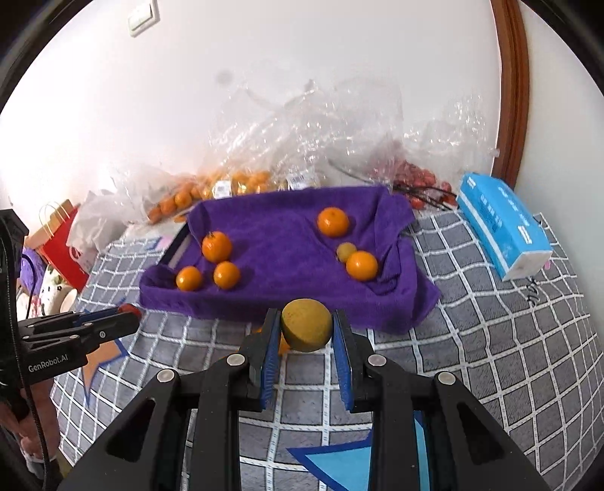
- What's the as-the-crow-flies distance from pixel 193,216 to pixel 429,80, in mm?
= 530
- distance pixel 225,258 and pixel 409,253
I need it in mm.
= 232
- Estimate how far from the lens pixel 429,80 is. I need it in mm.
= 318
- distance camera pixel 441,224
I need it in mm.
= 293
- Compare the depth of pixel 225,258 and pixel 409,253. Which is farther?
= pixel 225,258
- What's the z-distance of pixel 321,392 from the camera, in mm?
= 180
- Give the depth of pixel 116,329 relative to the camera. I need it in mm.
= 127
- Taking 150 millimetres as the threshold, is pixel 193,216 beyond it from the camera? Answer yes or no.
= Yes
